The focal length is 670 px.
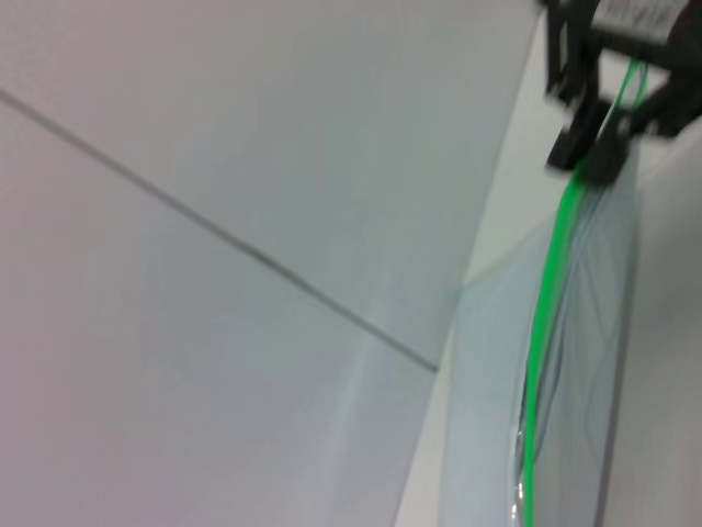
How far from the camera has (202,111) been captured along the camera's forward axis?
0.411 meters

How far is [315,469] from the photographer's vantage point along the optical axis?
42.2 cm

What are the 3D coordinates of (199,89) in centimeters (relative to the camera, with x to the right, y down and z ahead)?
(-8.9, -10.8, 41.1)

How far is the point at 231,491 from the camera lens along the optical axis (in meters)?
0.391

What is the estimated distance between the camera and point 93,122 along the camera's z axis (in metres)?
0.375

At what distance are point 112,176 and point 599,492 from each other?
0.305m

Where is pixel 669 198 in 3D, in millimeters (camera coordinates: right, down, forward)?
(180, -38, 373)

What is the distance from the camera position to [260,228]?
42.2cm

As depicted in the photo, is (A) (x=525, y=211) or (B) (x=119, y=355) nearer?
(B) (x=119, y=355)

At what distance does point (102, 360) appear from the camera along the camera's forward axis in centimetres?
35.8

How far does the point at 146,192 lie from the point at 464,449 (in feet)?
0.815

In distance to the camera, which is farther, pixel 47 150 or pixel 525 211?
pixel 525 211

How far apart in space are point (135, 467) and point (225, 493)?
5.7 cm

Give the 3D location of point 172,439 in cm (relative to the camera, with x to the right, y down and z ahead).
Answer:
(-9.5, 9.7, 37.5)

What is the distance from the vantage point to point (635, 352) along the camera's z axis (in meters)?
0.350

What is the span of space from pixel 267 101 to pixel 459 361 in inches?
8.63

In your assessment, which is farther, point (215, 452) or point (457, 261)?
point (457, 261)

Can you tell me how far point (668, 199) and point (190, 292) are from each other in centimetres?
27.5

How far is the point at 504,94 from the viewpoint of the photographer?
55.2cm

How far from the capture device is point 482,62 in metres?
0.543

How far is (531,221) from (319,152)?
15.6cm
